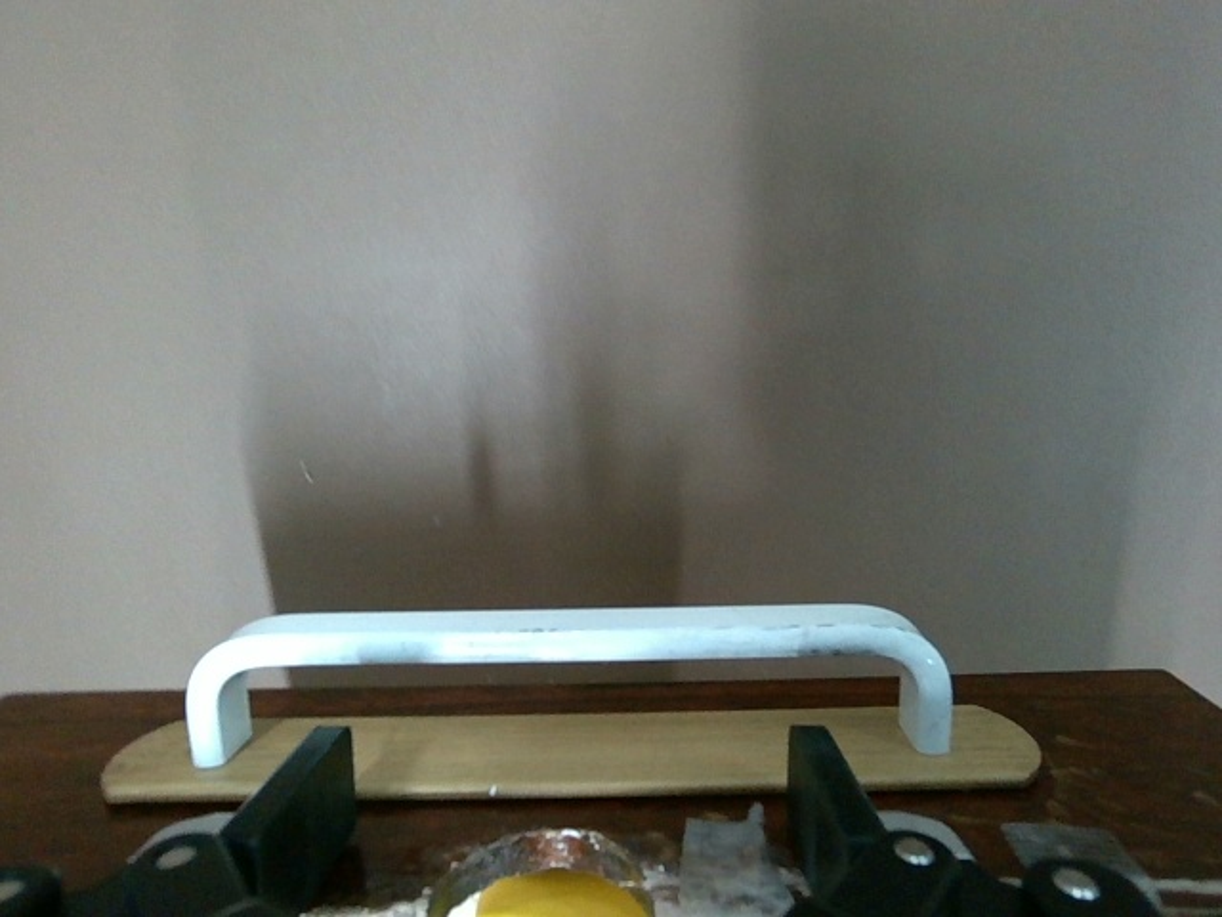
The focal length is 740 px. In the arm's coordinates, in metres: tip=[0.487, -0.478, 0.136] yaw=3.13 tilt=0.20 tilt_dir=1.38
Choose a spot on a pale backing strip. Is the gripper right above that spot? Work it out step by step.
Pale backing strip: pixel (573, 755)
Where the gripper would land: (570, 746)
Offset right in the picture ≈ 0.000 m
Offset up in the picture ≈ -0.006 m
Picture right, in the arm's axes = (cos(yaw), sin(yaw)) = (cos(3.13), sin(3.13)) = (-1.000, 0.012)
Picture up, in the arm's axes = (-sin(yaw), cos(yaw)) = (-0.012, -1.000)
Move = offset right * picture right + offset up * picture up = 0.000 * (-1.000, 0.012) + (-0.006) * (-0.012, -1.000) = (0.000, 0.006) m
New position = tip + move = (0.487, -0.478) + (0.000, 0.006) = (0.487, -0.472) m
Length of the move = sqrt(0.000^2 + 0.006^2) = 0.006 m
Lined up (within 0.02 m)? 0.006 < 0.02, so yes
